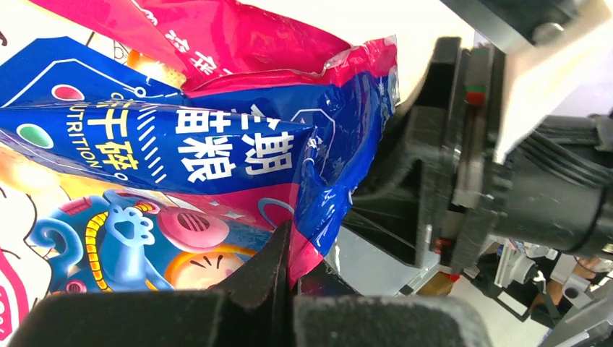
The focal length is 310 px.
Query: How much distance separates the camera from the surface at (x=30, y=116)? Use cm. Just the number.
Result: 13.3
Query: How much distance separates the camera from the surface at (x=25, y=197)? Use cm. Just the number.
Result: 15.9
Query: Could you check if the surface at (x=181, y=129) is closer to the camera than 7 centimetres? Answer yes or no.
Result: no
